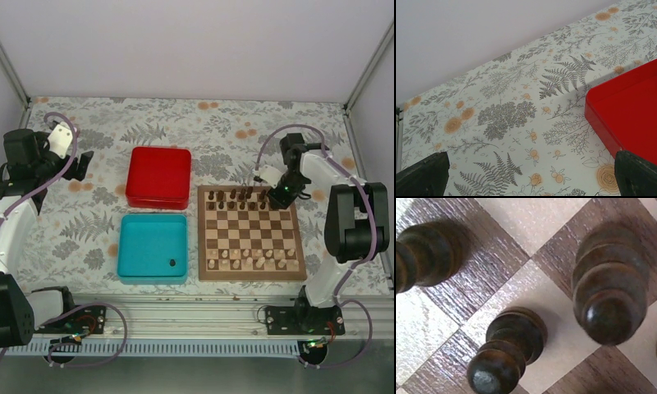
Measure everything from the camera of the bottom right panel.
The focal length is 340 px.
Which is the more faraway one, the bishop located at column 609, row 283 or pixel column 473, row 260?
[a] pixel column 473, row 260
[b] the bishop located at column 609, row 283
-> a
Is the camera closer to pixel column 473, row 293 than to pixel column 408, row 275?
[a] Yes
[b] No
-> b
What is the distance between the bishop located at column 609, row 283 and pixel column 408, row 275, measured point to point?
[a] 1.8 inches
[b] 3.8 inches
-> a
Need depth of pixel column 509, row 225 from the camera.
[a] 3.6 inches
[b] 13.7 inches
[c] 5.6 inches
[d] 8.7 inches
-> a
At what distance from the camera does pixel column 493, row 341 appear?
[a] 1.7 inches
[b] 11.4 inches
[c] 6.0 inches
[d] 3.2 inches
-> d
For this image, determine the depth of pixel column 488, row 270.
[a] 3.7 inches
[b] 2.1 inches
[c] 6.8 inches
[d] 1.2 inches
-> a
